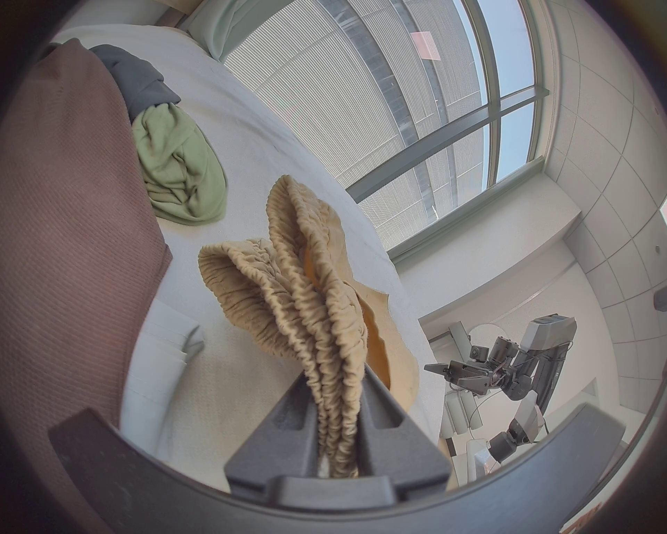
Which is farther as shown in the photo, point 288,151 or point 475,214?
point 475,214

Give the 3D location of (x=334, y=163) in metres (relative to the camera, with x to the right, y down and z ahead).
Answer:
(0.006, -0.788, 1.253)

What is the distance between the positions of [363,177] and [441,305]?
5.143ft

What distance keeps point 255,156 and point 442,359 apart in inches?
113.72

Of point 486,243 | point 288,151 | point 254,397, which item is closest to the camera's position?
point 254,397

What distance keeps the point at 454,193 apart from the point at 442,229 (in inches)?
17.29

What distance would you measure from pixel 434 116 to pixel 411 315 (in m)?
1.511

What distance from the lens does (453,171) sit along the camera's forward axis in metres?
1.457

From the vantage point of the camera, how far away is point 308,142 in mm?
1056

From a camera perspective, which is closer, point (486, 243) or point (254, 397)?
point (254, 397)

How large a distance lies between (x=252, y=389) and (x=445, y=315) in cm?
270.9

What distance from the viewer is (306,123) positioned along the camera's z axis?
94.2cm

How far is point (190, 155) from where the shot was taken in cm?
11.5

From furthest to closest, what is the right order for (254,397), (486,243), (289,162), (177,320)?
1. (486,243)
2. (289,162)
3. (254,397)
4. (177,320)

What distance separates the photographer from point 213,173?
0.140 meters

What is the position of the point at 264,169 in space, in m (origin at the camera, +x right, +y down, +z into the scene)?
(-0.127, -0.180, 0.295)

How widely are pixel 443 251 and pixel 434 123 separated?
1358 millimetres

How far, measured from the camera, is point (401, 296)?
90.2 centimetres

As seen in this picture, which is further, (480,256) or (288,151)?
(480,256)

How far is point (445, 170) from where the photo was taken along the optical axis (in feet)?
4.675

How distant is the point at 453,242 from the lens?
1853 mm

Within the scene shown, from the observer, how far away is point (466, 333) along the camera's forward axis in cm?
187.6

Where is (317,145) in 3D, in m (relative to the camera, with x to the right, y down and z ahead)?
(-0.109, -0.841, 1.092)
